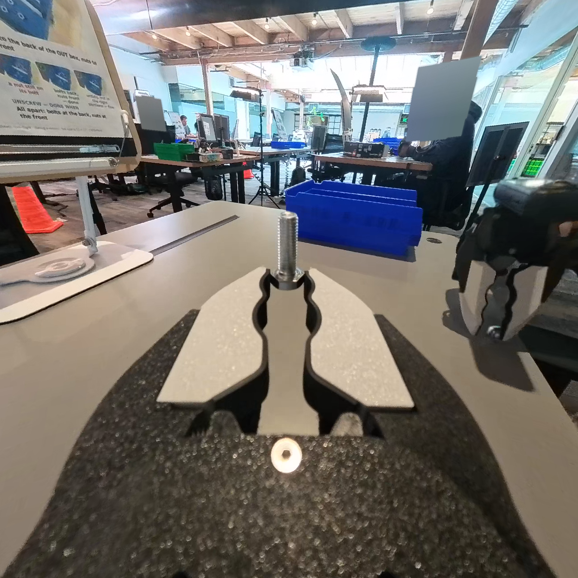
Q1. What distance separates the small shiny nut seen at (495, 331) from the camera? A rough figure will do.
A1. 12 inches

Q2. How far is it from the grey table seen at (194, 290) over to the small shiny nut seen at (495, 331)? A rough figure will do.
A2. 16 inches

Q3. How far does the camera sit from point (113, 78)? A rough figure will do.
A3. 15 inches

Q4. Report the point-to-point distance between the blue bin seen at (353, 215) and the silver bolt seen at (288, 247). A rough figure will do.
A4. 17 inches

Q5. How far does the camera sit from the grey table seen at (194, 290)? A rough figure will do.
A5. 14 inches

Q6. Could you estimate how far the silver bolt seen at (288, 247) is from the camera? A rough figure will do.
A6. 5 inches

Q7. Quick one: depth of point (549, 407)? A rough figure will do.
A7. 9 inches

